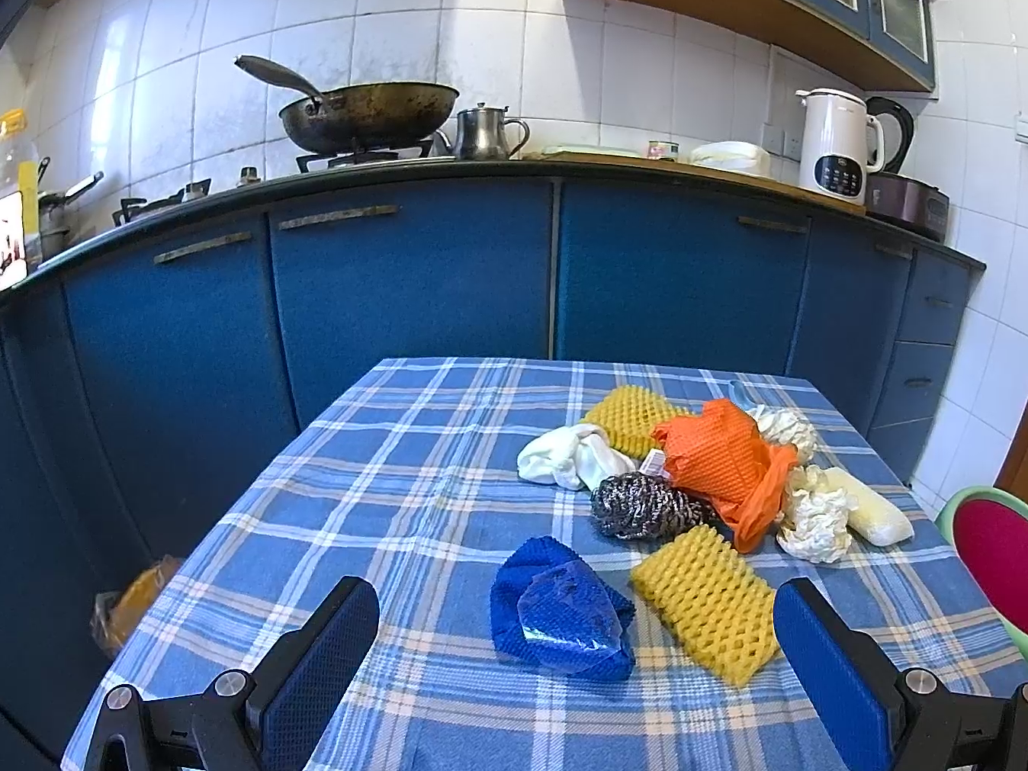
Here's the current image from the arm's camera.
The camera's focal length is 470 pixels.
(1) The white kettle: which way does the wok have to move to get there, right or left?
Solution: Right
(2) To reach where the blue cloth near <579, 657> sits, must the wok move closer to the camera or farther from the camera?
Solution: Closer
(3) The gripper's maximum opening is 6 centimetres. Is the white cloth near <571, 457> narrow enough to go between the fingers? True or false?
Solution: True
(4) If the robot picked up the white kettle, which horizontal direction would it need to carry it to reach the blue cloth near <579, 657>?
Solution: Left
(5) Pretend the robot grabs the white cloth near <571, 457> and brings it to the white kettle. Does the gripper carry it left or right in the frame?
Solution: Right
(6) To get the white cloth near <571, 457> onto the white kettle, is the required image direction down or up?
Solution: Up
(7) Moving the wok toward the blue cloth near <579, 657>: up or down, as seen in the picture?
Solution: Down
